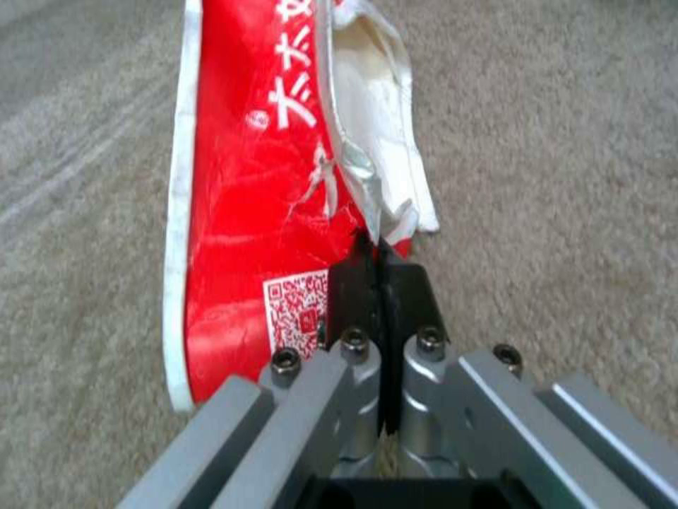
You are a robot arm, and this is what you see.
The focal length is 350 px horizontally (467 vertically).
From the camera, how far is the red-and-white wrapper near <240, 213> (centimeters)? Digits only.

13.3

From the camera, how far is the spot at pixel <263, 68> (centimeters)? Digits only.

15.8

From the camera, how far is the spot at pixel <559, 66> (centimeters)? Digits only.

18.0

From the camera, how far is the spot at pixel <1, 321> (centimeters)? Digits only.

16.1

